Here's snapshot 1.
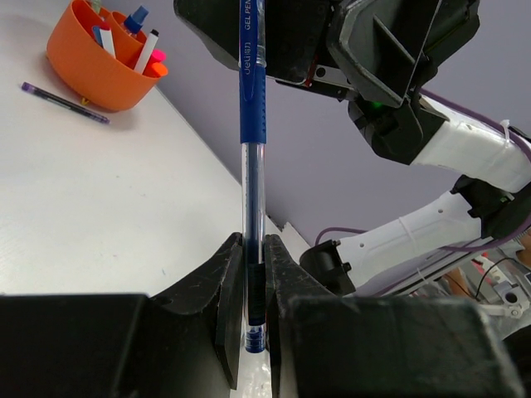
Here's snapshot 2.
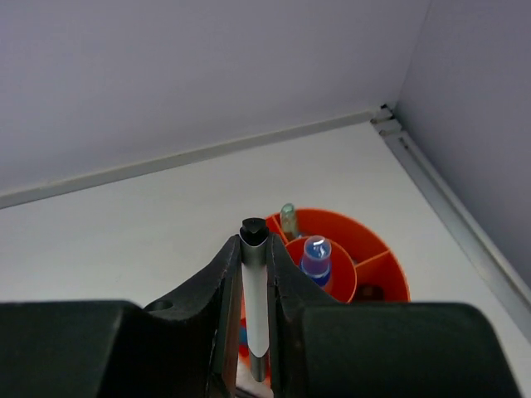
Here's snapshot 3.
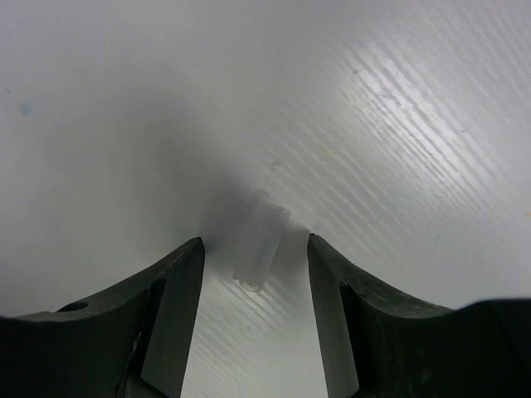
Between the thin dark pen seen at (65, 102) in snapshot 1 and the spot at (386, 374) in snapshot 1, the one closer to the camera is the spot at (386, 374) in snapshot 1.
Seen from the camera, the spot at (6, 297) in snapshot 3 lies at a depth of 16 cm.
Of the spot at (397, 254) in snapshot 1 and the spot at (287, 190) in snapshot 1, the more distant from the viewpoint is the spot at (287, 190) in snapshot 1.
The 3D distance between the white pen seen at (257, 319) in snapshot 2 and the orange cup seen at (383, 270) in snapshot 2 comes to 14 cm.
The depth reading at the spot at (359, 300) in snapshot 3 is 8 cm.
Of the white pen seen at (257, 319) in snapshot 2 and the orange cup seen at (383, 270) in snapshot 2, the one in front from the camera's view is the white pen.
